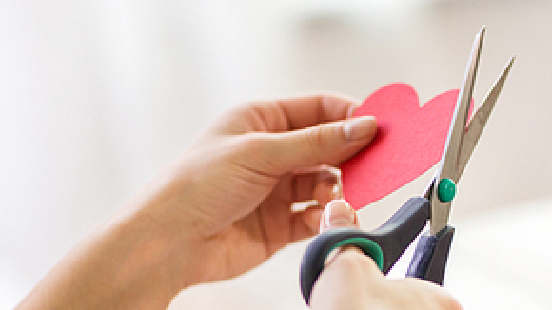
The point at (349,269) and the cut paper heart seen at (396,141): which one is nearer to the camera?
The point at (349,269)
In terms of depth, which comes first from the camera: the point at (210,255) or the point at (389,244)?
The point at (389,244)
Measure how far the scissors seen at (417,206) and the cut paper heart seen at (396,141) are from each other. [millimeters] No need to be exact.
88 mm
